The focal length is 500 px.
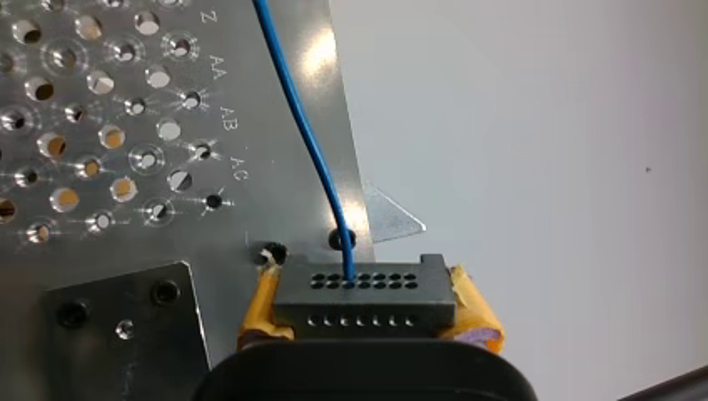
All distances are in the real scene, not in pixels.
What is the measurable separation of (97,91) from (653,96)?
0.968 feet

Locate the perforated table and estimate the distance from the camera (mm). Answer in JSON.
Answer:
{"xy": [232, 226], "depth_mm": 200}

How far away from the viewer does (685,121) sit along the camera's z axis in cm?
30.9

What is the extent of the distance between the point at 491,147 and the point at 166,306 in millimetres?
175

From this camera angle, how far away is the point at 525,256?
275 mm

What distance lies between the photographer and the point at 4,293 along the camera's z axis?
176 mm

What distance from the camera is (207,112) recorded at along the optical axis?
0.197 meters

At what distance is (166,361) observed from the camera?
0.188 m

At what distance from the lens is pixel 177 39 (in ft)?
0.635

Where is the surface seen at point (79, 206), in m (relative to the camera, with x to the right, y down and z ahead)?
(-0.101, -0.003, 0.183)

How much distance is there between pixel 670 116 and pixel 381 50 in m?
0.189

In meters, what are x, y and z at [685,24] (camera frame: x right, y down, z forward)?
(0.201, -0.116, 0.306)

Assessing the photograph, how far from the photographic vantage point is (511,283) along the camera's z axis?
0.273 metres

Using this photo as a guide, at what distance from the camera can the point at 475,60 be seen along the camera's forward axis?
258mm

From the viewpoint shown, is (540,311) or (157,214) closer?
(157,214)

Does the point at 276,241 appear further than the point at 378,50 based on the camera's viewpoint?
No

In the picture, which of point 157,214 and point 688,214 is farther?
point 688,214

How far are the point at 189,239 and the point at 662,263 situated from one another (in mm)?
276
